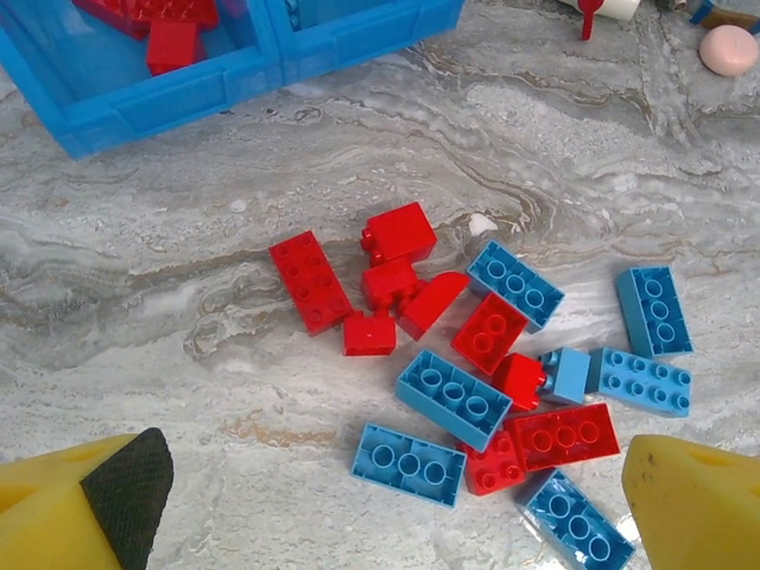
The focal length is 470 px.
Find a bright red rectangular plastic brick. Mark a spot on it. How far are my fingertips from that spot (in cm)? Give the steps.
Where the fingertips would meet: at (392, 461), depth ≈ 9.3 cm
Bright red rectangular plastic brick: at (565, 436), depth ≈ 29.3 cm
Forward = object depth − fingertip depth = 29.3 − 9.3 = 20.0 cm
Right of the fingertips ≈ 11.3 cm
Down from the fingertips ≈ 6.0 cm
Distance = √(forward² + right² + down²) = √(20.0² + 11.3² + 6.0²) = 23.7 cm
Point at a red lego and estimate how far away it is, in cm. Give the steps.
Pixel: (306, 273)
Edge pixels: (290, 239), (333, 325)
Size in pixels = √((333 − 290)² + (325 − 239)²) = 96 px
True size ≈ 6.5 cm
Depth = focal length × true size / size in pixels = 470 × 6.5 / 96 = 31.8 cm
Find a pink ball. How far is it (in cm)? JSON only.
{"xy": [729, 50], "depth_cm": 41.6}
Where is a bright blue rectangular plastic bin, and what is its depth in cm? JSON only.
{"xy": [83, 74], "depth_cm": 35.2}
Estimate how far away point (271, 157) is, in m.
0.352
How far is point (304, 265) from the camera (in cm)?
30.8
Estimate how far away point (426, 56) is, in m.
0.399
